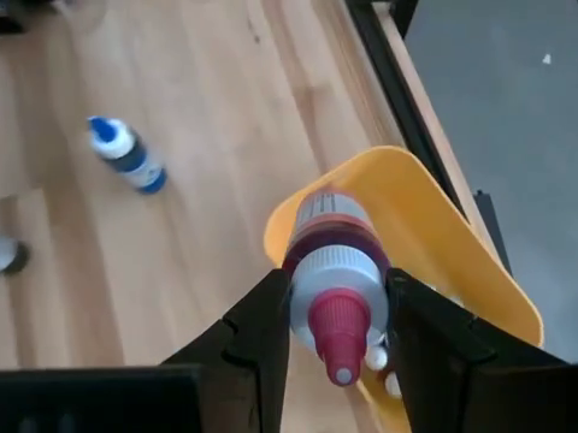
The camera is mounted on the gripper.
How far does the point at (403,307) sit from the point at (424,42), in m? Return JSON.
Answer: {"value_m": 1.56}
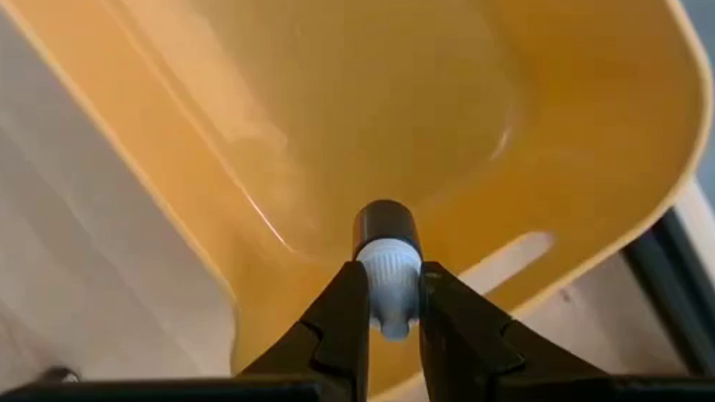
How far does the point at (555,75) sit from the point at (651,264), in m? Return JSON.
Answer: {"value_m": 0.09}
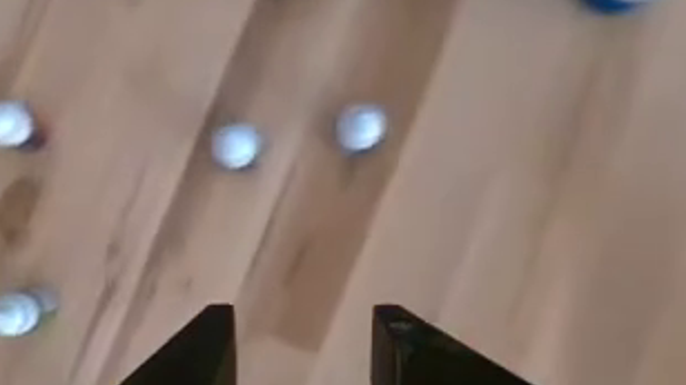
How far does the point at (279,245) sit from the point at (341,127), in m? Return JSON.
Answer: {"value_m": 0.07}
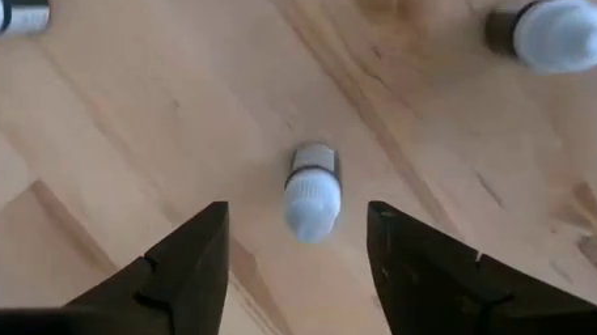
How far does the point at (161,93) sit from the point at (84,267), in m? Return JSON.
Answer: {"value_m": 0.09}
